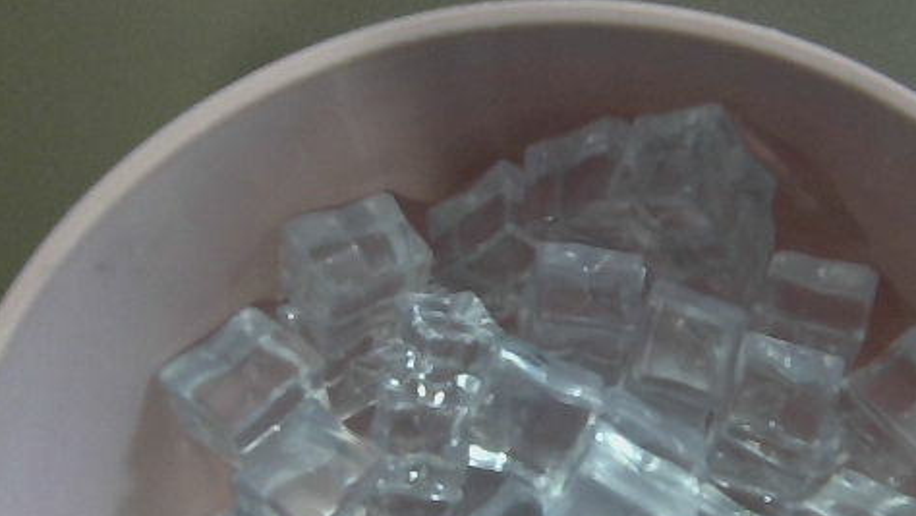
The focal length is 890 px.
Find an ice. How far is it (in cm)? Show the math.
Location: (238, 381)
Edge pixels: (182, 425), (300, 338)
Size in the image = √((300 − 182)² + (425 − 338)²) = 147 px
Real size ≈ 2.9 cm
Depth = focal length × real size / size in the image = 890 × 2.9 / 147 = 17.6 cm
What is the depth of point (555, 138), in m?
0.17
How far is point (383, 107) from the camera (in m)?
0.14
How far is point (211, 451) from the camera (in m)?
0.18
